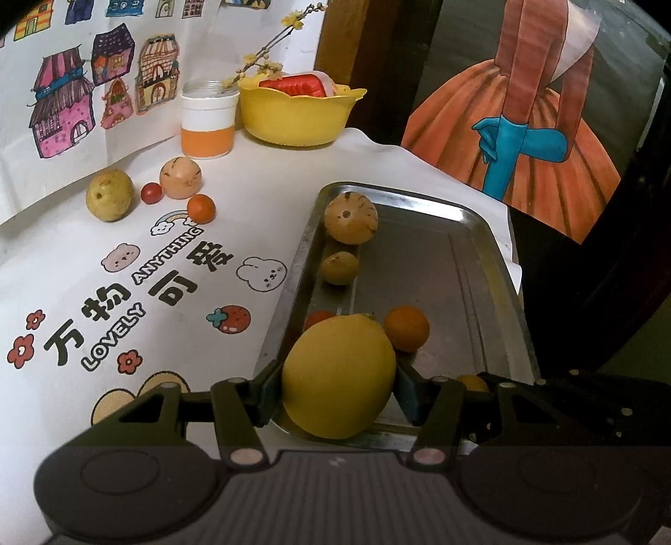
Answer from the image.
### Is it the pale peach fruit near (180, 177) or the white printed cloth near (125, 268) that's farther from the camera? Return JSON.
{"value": "pale peach fruit"}

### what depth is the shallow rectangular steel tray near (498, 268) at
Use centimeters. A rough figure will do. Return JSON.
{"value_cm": 29}

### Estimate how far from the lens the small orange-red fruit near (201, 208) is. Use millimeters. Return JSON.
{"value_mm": 264}

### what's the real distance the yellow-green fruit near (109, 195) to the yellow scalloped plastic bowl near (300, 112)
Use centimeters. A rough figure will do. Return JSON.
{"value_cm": 27}

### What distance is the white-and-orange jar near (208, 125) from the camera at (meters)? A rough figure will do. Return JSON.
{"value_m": 0.34}

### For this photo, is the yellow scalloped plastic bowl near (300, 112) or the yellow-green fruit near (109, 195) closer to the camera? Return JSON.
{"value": "yellow-green fruit"}

